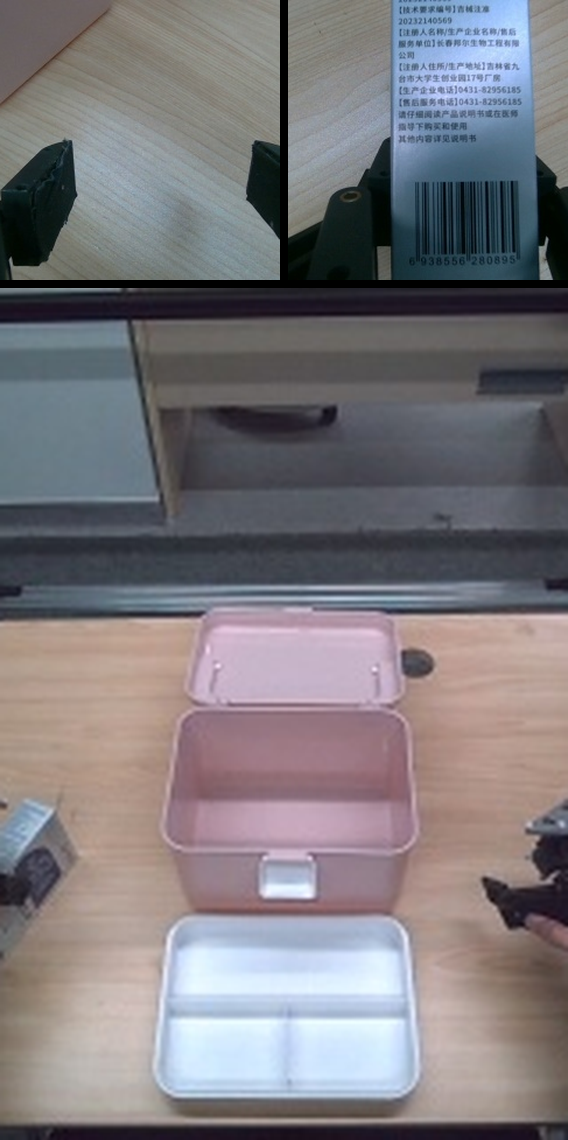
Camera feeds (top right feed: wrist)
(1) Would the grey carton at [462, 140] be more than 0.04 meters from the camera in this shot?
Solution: yes
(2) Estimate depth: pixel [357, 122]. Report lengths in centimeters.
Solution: 14.9 centimeters
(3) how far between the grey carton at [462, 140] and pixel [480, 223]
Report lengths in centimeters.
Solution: 2.3 centimeters
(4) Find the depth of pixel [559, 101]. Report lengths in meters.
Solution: 0.154 meters
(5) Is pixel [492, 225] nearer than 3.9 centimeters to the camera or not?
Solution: no
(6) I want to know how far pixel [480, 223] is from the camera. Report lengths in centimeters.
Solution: 6.8 centimeters
